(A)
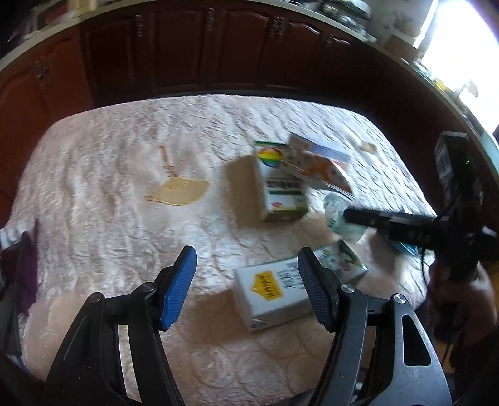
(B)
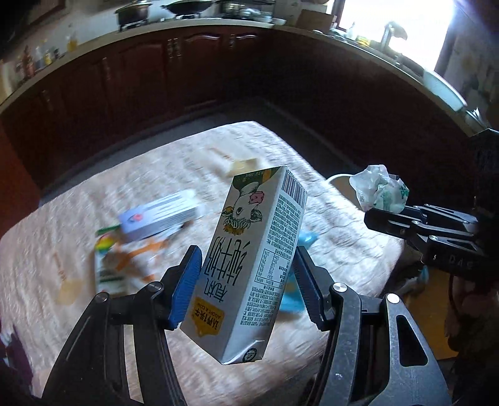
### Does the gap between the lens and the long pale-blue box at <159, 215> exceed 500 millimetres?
No.

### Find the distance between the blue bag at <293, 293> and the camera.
188 millimetres.

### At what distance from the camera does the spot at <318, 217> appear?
294 millimetres.

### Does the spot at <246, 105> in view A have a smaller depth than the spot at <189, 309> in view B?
No.

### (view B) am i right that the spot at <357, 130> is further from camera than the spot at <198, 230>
Yes.

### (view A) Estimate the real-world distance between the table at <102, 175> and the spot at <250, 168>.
200 millimetres.

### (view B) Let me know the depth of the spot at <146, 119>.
1095 millimetres.

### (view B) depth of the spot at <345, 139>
1179 millimetres.

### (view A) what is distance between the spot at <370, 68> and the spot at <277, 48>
810 millimetres.

